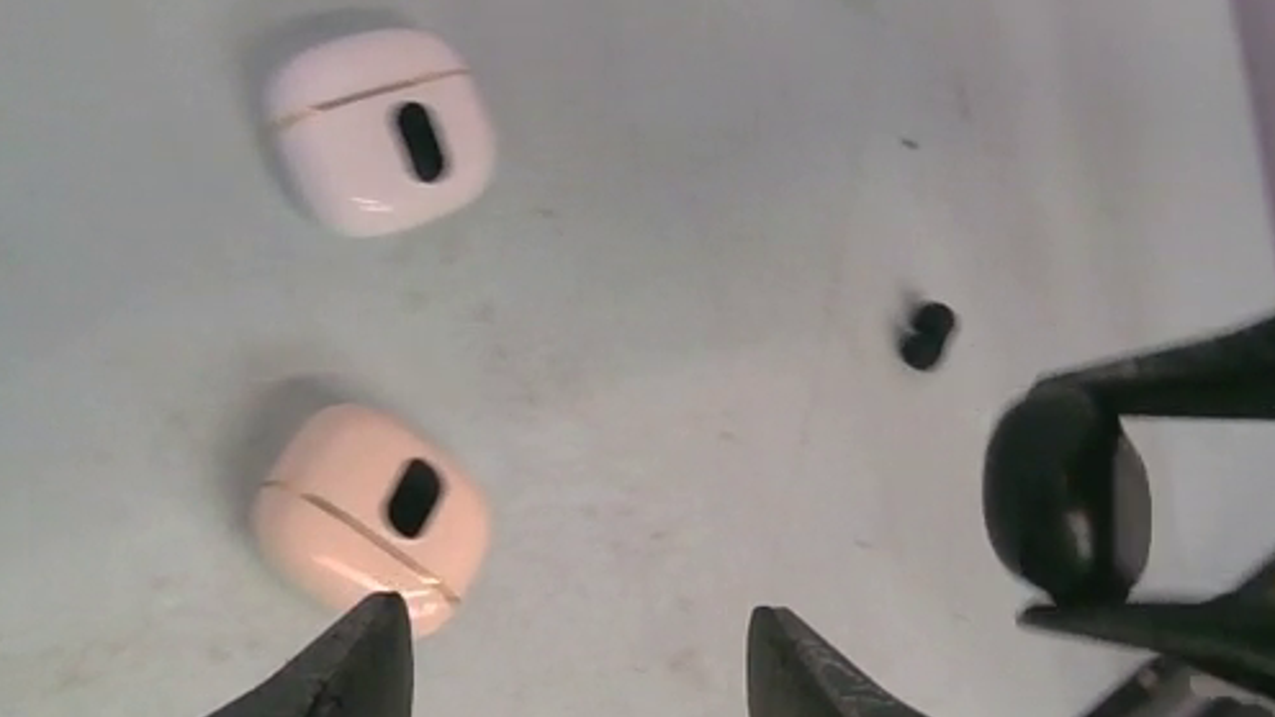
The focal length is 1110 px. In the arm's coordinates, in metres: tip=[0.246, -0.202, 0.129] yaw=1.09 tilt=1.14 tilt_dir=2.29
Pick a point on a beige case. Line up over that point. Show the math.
Beige case: at (338, 543)
Where the gripper would land: (229, 626)
Error right in the picture ≈ 0.013 m
Error up in the picture ≈ 0.018 m
Picture right, in the arm's axes = (cos(yaw), sin(yaw)) = (cos(1.09), sin(1.09)) = (0.462, 0.887)
Picture up, in the arm's axes = (-sin(yaw), cos(yaw)) = (-0.887, 0.462)
Move = error right · picture right + error up · picture up = 0.013 · (0.462, 0.887) + 0.018 · (-0.887, 0.462) = (-0.010, 0.020) m
Goal = tip + move = (0.246, -0.202) + (-0.010, 0.020) = (0.236, -0.182) m
Length of the move = √((-0.010)² + 0.020²) = 0.022 m
Lined up to begin with (within 0.02 m)? 0.022 ≥ 0.02, so no
